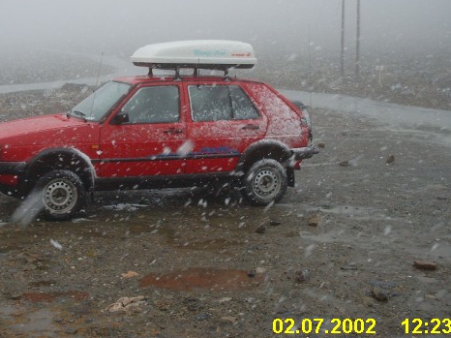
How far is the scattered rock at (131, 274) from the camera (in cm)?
528.1
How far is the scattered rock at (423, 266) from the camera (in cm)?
533.2
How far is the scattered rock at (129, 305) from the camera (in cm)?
460.2
